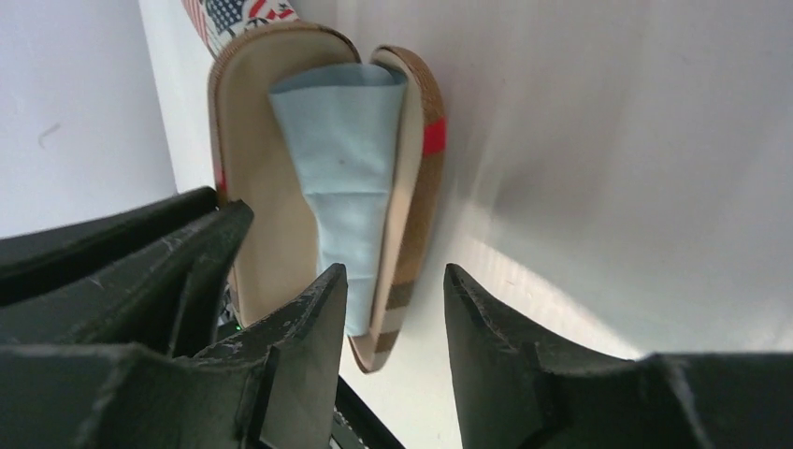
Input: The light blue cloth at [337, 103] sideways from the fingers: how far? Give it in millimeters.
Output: 20 millimetres left
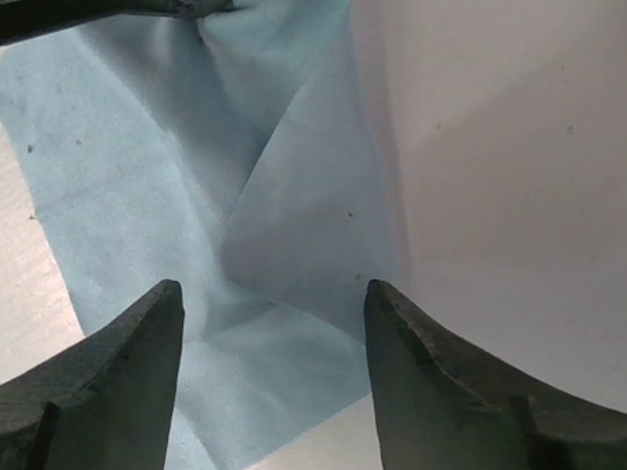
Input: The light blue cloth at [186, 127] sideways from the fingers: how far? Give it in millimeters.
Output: 23 millimetres left
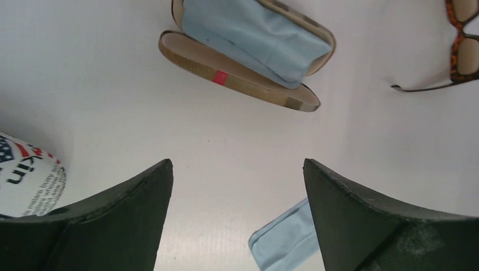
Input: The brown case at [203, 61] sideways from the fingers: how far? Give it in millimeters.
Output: 27 millimetres left
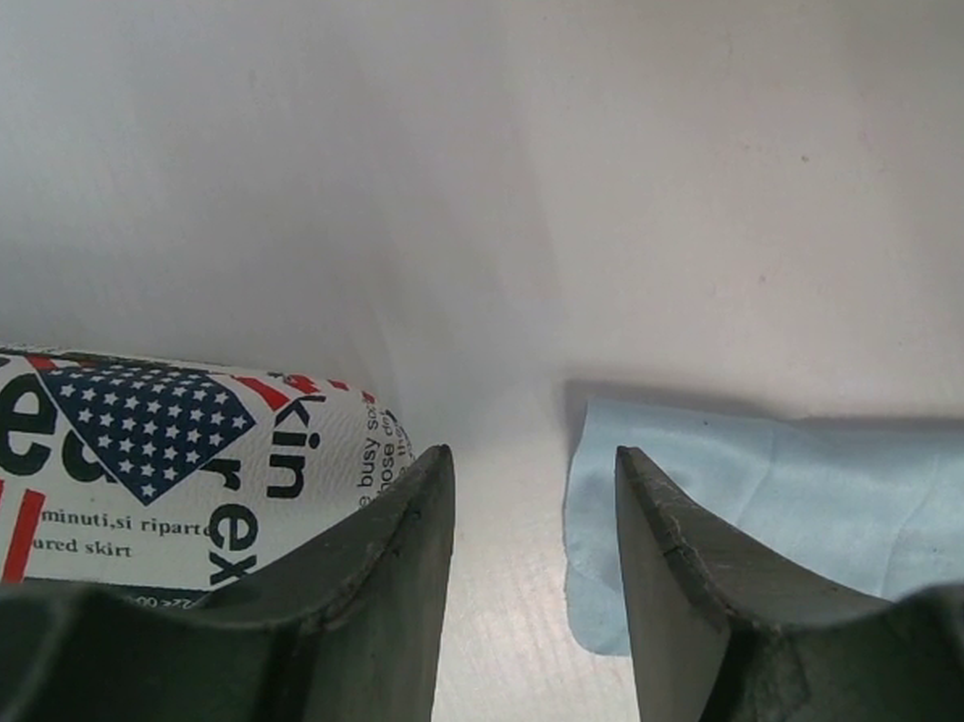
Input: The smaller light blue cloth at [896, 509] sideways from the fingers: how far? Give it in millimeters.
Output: 103 millimetres right
